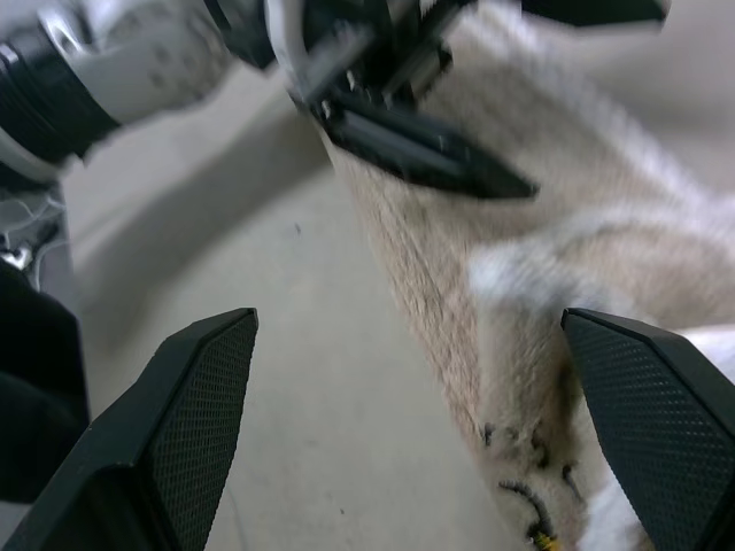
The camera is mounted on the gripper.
distance from camera to pixel (300, 156) ... 25 cm.
how much farther pixel (39, 109) is than pixel (423, 454) ... 5 cm.
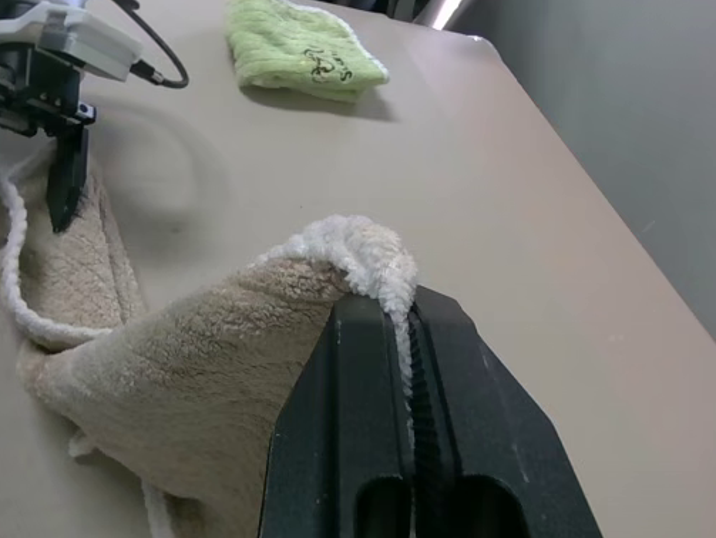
distance from camera to pixel (255, 177) ... 48 cm.
how much farther pixel (301, 133) is than pixel (87, 493) ... 26 cm.
